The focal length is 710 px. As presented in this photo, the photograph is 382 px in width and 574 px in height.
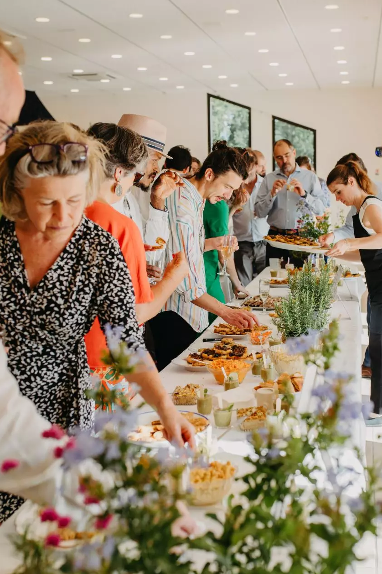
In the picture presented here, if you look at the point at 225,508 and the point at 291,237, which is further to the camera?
the point at 291,237

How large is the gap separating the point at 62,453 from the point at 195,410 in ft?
4.45

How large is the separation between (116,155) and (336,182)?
7.19ft

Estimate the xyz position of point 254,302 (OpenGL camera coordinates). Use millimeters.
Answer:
(380, -91, -4244)

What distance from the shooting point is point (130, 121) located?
3608 mm

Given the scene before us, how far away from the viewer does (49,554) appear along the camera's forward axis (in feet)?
2.79

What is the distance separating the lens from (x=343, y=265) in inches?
292

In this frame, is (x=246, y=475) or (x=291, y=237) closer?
(x=246, y=475)

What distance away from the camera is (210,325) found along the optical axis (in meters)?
3.55

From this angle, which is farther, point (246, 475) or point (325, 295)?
point (325, 295)

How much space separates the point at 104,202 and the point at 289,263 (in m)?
2.58

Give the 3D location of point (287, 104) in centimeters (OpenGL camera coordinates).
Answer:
(213, 399, -1568)

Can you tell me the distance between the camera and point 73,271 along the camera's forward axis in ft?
5.71

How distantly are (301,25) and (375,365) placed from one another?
5702 millimetres

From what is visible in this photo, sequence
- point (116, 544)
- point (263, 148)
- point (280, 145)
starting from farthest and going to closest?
point (263, 148)
point (280, 145)
point (116, 544)

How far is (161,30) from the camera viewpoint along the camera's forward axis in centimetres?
886

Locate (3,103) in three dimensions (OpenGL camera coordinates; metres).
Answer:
(-0.33, 0.33, -1.27)

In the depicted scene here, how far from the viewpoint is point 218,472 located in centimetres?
149

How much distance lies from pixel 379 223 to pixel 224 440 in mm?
2654

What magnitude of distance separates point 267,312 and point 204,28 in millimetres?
5812

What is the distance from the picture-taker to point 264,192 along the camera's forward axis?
7.81 metres

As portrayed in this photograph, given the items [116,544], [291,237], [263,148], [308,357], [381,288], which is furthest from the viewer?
[263,148]

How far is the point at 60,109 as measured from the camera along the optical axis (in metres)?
16.6
